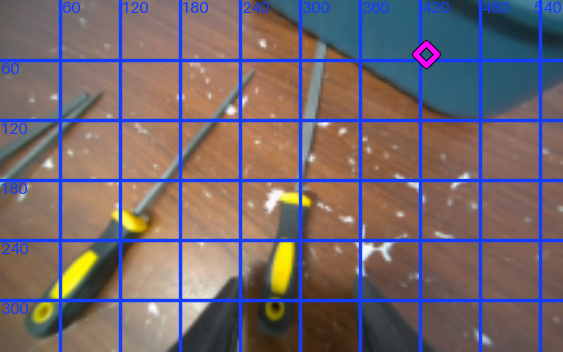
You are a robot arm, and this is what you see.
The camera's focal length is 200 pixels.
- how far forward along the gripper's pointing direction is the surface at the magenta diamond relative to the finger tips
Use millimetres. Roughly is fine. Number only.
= 54
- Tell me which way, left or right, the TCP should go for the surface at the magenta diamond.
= right
